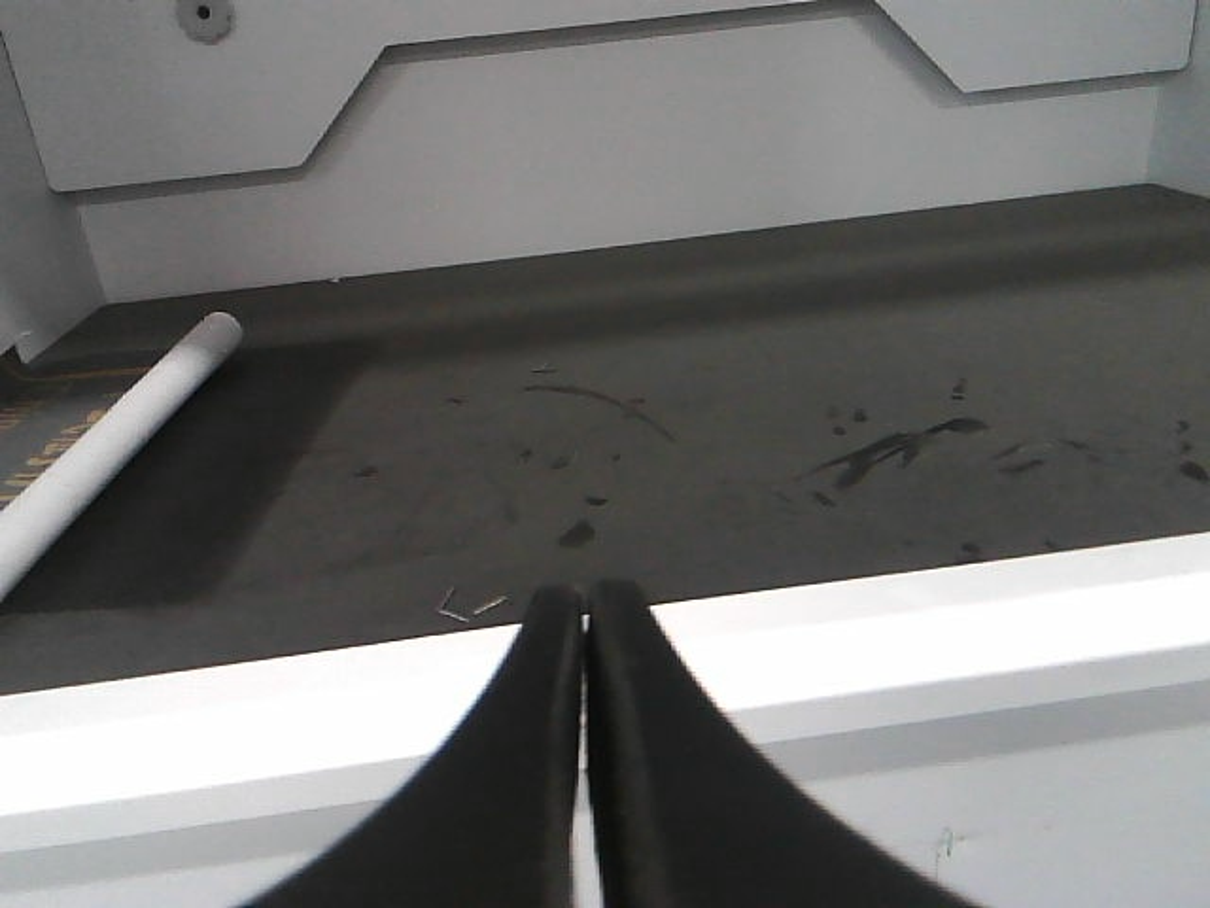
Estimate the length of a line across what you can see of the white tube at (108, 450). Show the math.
Actual size: about 2.9 cm
Endpoints: (87, 431), (123, 464)
Size in the image = sqrt((123 - 87)^2 + (464 - 431)^2) = 49 px
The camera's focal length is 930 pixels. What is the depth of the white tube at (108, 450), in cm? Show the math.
Distance = focal length * actual size / size in the image = 930 * 2.9 / 49 = 55.0 cm
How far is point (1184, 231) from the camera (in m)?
0.915
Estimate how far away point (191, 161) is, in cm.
97.1
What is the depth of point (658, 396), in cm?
65.5
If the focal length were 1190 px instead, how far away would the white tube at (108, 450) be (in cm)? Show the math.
Distance = focal length * actual size / size in the image = 1190 * 2.9 / 49 = 70.4 cm
